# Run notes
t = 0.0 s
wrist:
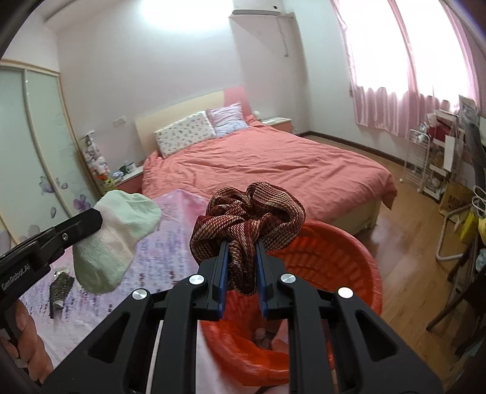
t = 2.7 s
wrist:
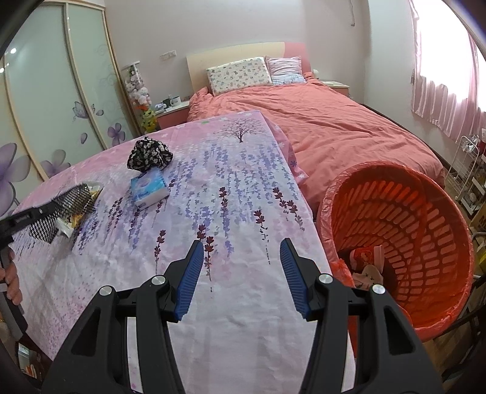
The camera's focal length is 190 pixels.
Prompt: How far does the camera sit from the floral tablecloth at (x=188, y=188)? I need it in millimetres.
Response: 254 mm

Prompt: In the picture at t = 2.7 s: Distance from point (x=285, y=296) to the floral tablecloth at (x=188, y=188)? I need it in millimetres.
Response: 187 mm

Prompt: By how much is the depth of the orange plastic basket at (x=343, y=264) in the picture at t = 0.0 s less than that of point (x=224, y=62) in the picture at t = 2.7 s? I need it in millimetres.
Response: 1426 mm

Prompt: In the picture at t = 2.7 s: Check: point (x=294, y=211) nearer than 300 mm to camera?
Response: yes

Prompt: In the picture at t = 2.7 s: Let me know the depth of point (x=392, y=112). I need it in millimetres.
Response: 1792 mm

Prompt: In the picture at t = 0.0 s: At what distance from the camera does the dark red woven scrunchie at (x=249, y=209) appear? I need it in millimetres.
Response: 136 mm

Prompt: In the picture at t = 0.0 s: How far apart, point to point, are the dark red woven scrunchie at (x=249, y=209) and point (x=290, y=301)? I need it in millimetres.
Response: 79 mm

